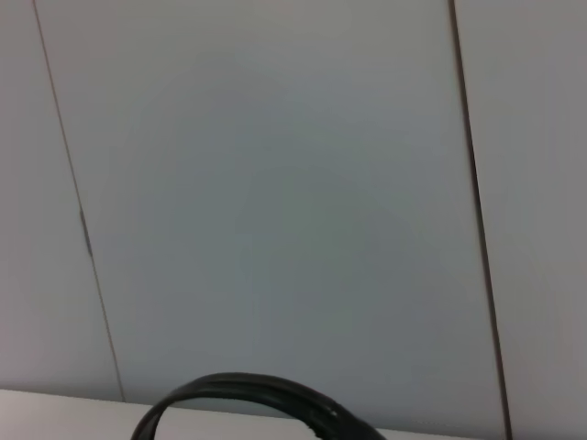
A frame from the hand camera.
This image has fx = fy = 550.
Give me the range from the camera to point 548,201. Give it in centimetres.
Around 37.6 cm
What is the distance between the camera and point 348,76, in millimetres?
Around 419 mm
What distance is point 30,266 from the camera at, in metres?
Around 0.619 m
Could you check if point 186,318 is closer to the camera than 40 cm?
No
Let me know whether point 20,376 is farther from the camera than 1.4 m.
No
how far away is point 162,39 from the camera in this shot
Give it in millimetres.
Around 484 mm
